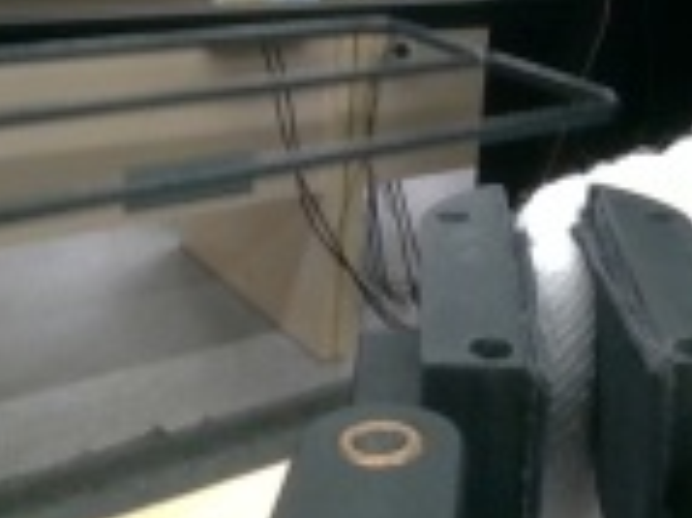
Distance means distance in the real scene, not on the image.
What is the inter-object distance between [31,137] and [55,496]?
49.9cm

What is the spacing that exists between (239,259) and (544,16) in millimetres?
882

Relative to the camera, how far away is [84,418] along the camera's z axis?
66.40 inches

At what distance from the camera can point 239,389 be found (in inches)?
70.42

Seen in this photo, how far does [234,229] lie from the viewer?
6.848 feet

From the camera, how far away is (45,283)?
208.8 cm

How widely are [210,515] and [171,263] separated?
5.502ft

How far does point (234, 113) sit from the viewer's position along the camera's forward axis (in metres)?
1.605

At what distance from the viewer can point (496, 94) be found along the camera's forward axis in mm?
1557

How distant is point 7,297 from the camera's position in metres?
2.024

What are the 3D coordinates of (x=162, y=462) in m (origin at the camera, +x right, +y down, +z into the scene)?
(-0.268, 0.300, 1.600)

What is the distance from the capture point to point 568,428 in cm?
9.5

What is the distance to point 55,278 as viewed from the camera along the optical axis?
2.106m

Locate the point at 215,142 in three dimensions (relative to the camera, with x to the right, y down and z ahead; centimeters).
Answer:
(-19.4, -17.7, 160.8)

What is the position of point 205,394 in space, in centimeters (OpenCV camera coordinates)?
(-22.7, 22.2, 177.3)

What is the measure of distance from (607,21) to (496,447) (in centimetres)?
143.5
